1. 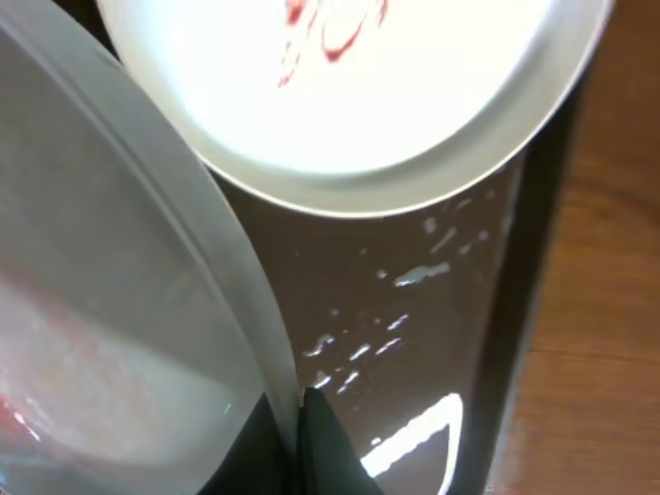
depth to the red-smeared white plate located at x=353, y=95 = 19 cm
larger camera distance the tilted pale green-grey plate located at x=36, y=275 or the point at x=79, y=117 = the tilted pale green-grey plate located at x=36, y=275
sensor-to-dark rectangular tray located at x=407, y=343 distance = 21 cm
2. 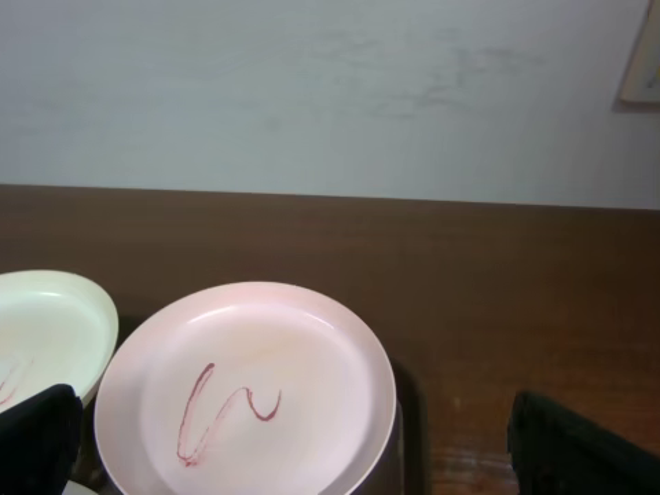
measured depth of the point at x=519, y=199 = 58 cm
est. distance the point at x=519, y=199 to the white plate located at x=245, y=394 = 44 cm
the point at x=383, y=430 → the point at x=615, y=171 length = 47 cm
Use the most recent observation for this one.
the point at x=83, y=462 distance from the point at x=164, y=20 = 45 cm
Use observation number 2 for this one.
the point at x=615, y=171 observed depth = 55 cm
